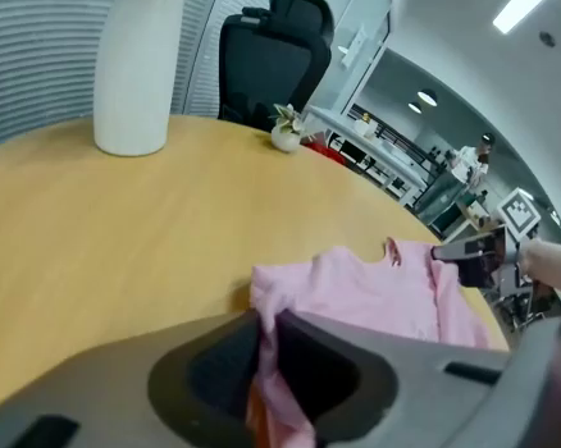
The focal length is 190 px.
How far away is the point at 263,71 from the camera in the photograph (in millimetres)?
509

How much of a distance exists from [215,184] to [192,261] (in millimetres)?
107

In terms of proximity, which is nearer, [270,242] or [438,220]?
[270,242]

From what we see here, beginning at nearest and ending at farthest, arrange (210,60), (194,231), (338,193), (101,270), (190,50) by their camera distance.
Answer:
(101,270)
(194,231)
(338,193)
(190,50)
(210,60)

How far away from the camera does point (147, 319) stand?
0.10 metres

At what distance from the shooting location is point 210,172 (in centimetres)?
22.6

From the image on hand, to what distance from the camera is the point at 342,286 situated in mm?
173

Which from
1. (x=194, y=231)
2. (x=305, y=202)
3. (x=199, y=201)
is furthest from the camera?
(x=305, y=202)

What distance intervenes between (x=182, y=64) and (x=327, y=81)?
159.9 cm

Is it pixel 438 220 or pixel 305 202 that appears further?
pixel 438 220

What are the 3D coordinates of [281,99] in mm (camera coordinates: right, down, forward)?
(6, -374, 514)

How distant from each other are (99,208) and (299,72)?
0.54m

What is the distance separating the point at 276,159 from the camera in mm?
339

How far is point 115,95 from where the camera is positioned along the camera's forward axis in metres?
0.13

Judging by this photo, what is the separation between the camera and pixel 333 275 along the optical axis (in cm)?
17.6

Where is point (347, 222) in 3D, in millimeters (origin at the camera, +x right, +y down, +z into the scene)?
(103, -3, 289)

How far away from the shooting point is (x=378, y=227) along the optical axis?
0.33m

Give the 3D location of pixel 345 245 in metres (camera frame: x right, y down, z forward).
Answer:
(0.083, 0.027, 0.241)

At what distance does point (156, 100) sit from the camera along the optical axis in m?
0.17

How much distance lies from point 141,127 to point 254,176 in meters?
0.15

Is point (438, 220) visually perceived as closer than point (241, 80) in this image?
No

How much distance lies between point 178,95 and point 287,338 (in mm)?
906

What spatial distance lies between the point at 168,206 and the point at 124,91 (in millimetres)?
131
